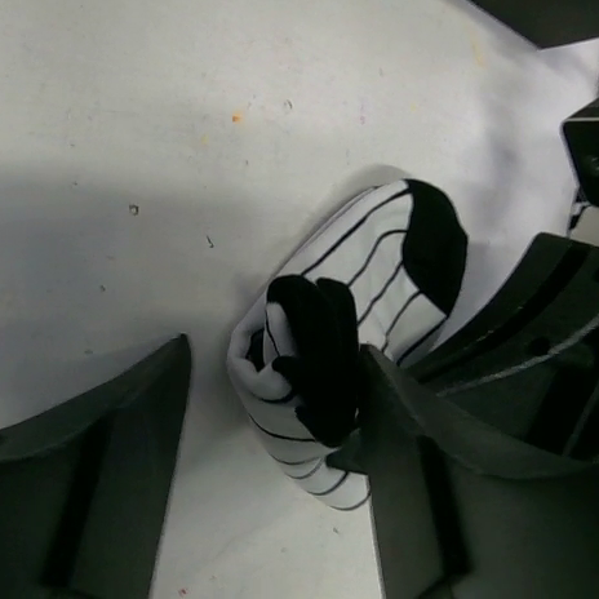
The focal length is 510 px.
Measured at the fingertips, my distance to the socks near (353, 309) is 2.7cm.
